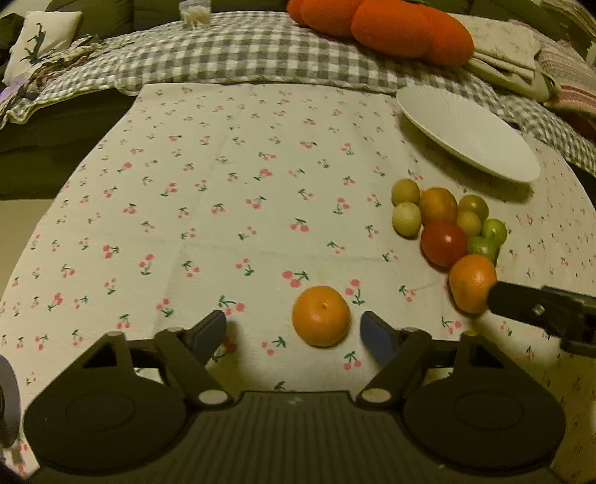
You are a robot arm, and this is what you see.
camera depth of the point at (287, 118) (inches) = 12.1
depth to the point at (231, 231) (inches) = 8.2
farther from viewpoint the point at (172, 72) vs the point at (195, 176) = point at (172, 72)
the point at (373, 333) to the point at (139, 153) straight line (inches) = 11.5
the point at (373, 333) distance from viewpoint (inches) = 5.1
